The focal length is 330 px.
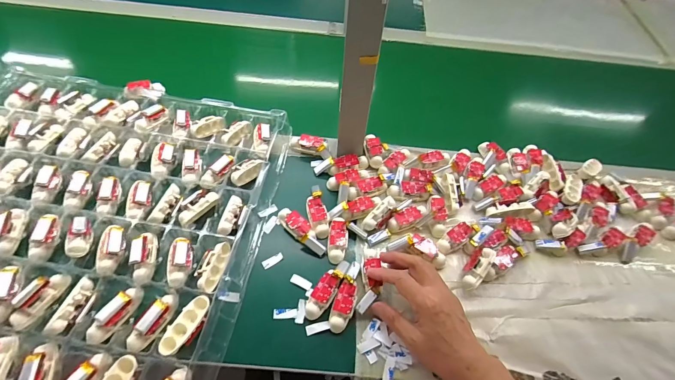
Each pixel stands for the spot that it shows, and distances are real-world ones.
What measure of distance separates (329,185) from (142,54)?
6.324ft

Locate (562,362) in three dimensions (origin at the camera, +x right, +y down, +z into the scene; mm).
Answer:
(261, 200, 387)

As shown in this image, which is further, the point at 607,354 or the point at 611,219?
the point at 611,219

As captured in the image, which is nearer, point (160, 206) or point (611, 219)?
point (160, 206)

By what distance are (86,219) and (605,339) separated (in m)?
0.659

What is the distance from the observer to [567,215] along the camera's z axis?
0.476 meters

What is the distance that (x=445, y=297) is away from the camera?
36.5cm

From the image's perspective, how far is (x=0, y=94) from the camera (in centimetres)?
51.4

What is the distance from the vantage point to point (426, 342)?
1.141 feet

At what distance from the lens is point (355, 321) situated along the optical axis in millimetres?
400

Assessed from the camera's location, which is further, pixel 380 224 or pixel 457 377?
pixel 380 224

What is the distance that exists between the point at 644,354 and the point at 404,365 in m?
0.299

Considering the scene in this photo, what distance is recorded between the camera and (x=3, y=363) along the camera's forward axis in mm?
337

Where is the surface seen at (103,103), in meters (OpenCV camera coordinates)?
(-0.369, -0.137, 0.528)

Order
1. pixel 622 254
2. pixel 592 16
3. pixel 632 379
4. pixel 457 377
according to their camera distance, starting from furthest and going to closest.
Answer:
1. pixel 592 16
2. pixel 622 254
3. pixel 632 379
4. pixel 457 377

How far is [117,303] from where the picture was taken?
36.3 centimetres

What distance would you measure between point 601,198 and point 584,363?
25.6 cm

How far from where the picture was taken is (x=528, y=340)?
39.7cm

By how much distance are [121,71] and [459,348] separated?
7.323 ft

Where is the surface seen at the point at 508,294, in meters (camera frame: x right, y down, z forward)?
(0.220, 0.135, 0.430)

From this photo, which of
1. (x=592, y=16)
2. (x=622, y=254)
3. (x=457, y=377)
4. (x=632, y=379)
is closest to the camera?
(x=457, y=377)

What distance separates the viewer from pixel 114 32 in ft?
5.875

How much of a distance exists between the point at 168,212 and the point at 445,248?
37.1 centimetres
